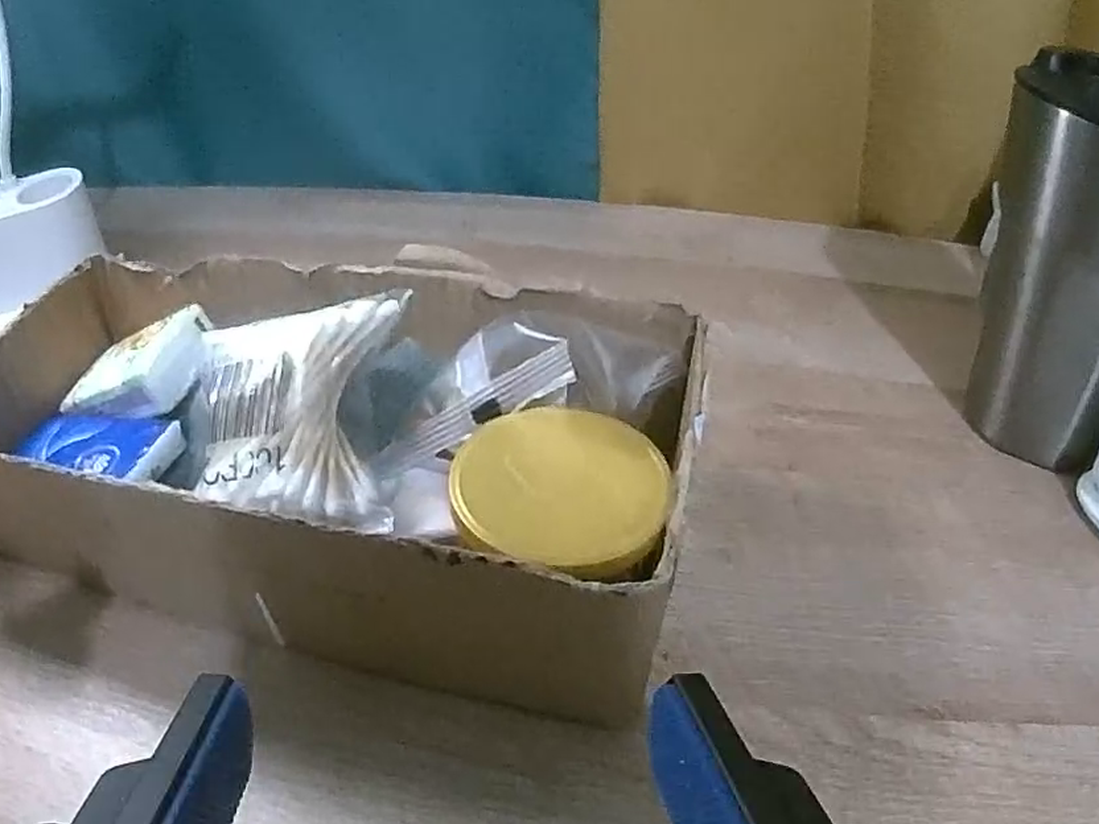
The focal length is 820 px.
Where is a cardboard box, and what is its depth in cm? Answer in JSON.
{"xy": [428, 613], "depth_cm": 20.2}
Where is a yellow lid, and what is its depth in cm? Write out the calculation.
Pixel: (560, 487)
Edges: (455, 457), (668, 516)
Size in the image = √((668 - 455)² + (516 - 457)²) = 221 px
Actual size ≈ 5.6 cm
Depth = focal length · actual size / size in the image = 820 · 5.6 / 221 = 20.8 cm
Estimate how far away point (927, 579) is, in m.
0.248
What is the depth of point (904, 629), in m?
0.234
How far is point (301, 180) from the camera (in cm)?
52.1
